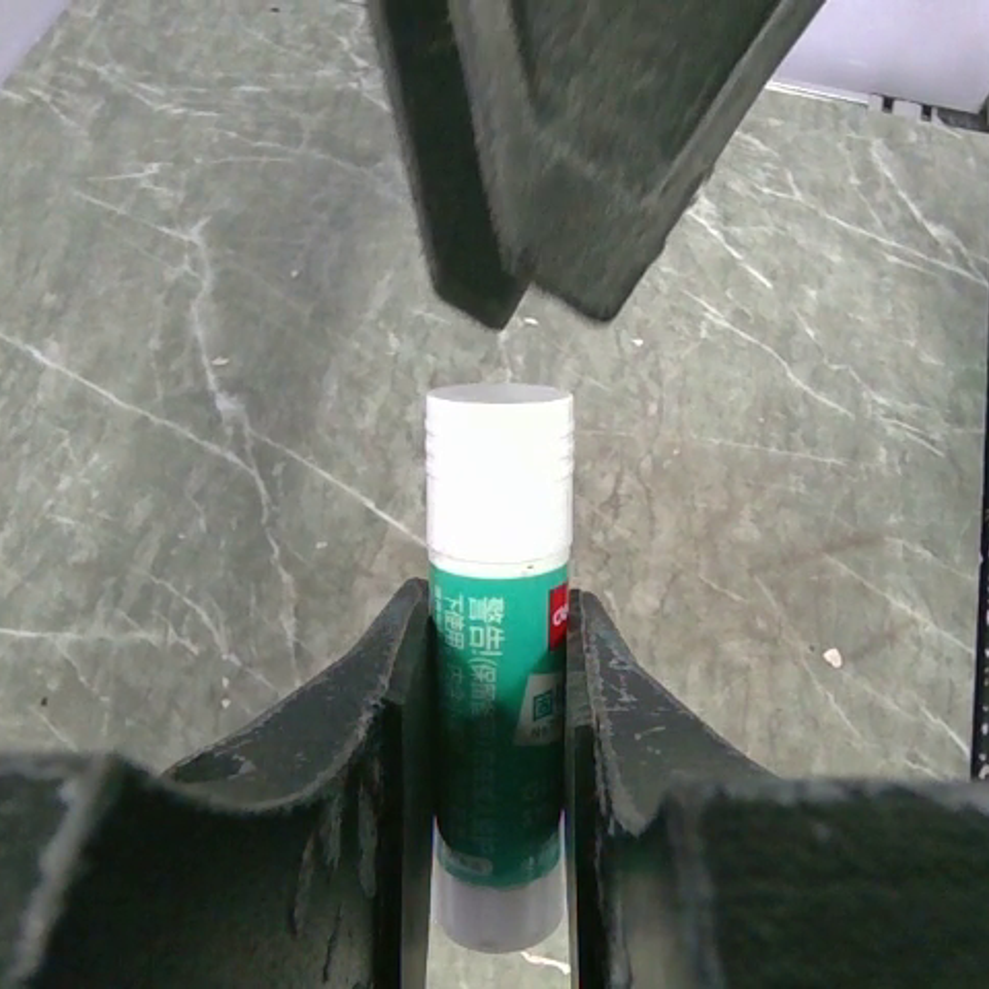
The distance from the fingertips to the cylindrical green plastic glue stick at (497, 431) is 0.05 metres.
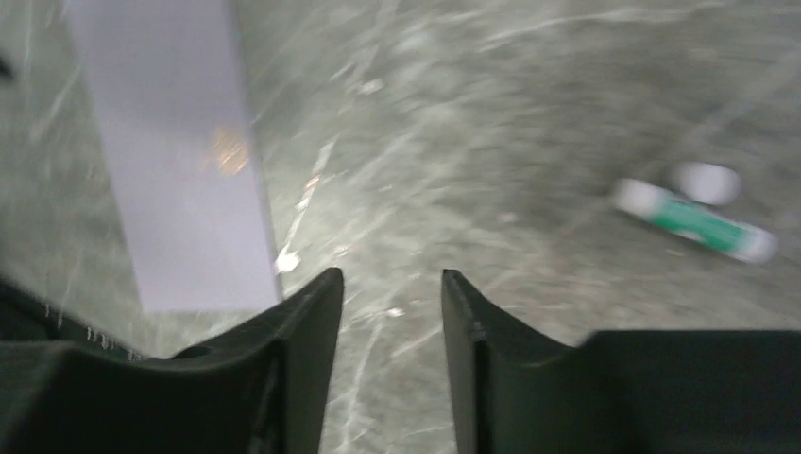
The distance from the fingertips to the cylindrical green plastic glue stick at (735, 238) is 0.19 metres.
